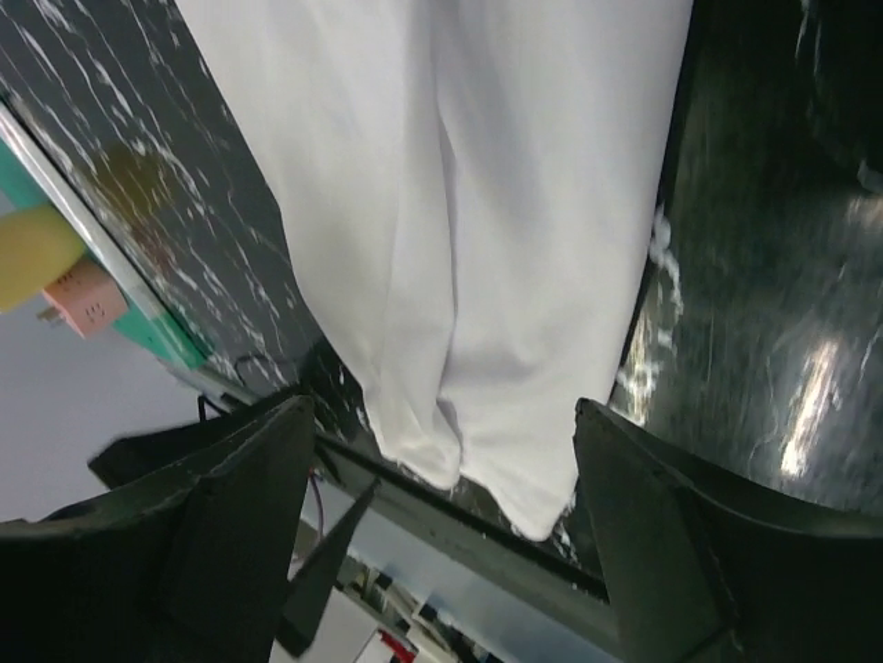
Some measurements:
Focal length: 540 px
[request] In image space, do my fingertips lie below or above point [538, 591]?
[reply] above
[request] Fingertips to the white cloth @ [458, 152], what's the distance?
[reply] about 8.3cm
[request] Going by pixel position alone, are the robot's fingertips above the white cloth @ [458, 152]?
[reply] no
